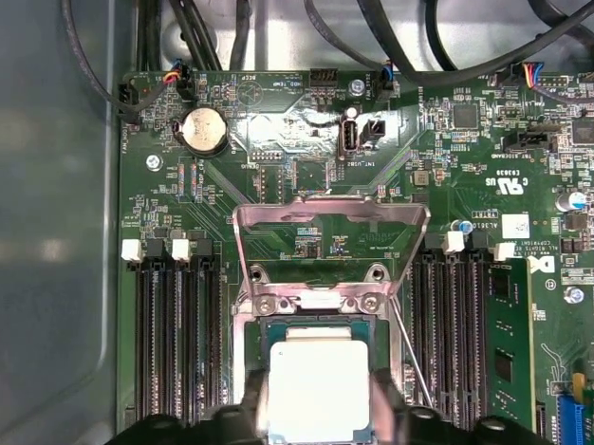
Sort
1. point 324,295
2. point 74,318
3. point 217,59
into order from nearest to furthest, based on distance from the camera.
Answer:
point 74,318 < point 324,295 < point 217,59

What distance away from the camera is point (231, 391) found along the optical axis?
0.169 metres

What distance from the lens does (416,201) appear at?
0.581ft

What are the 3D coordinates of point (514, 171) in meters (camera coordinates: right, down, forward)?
(0.105, -0.025, 0.180)

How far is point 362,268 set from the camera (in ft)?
0.574

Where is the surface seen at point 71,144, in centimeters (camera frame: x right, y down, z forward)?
(-8.6, -3.0, 14.3)

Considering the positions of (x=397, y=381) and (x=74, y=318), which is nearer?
(x=74, y=318)

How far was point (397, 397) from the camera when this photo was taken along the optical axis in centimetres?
12.1

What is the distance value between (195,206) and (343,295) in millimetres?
79

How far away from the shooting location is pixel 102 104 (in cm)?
16.5

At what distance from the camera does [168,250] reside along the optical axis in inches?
6.60

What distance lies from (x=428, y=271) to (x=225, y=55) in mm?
149

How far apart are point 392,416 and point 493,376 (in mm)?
77

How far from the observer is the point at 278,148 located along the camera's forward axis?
0.584 ft

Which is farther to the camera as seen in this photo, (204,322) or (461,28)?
(461,28)

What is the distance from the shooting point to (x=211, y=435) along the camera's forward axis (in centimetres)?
9.7

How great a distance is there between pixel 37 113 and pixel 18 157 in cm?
1.8

